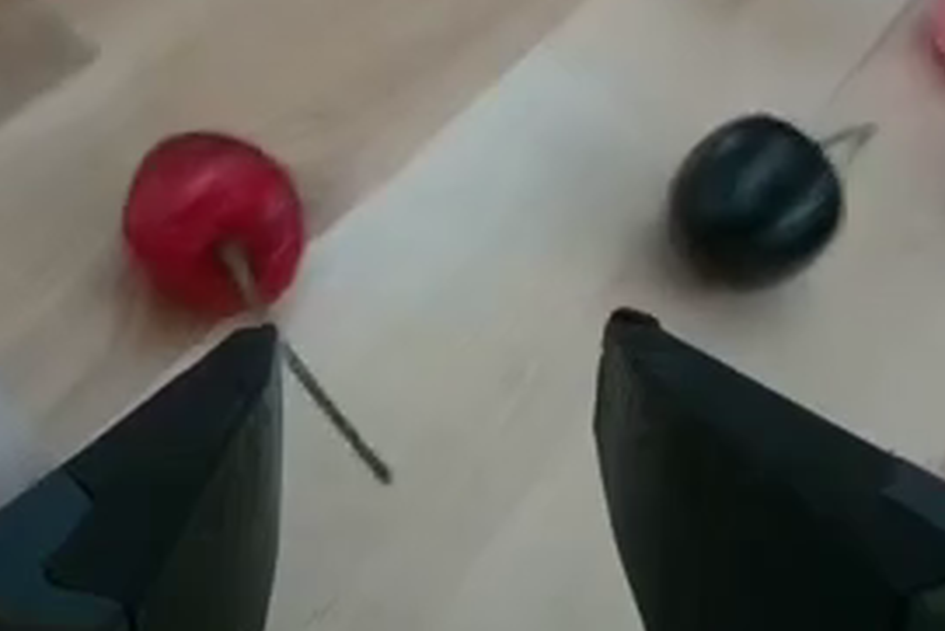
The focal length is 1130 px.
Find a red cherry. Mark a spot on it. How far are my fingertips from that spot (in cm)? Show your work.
Where the fingertips would meet: at (434, 376), depth ~ 11.0 cm
Red cherry: at (214, 200), depth ~ 14.5 cm
Ahead = object depth - fingertip depth = 14.5 - 11.0 = 3.5 cm
Right of the fingertips ~ -2.5 cm
Down from the fingertips ~ -1.6 cm
Straight-line distance = sqrt(ahead**2 + right**2 + down**2) = sqrt(3.5**2 + (-2.5)**2 + (-1.6)**2) = 4.6 cm
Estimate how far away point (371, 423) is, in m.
0.155
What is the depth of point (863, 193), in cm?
20.0
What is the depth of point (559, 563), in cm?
15.0
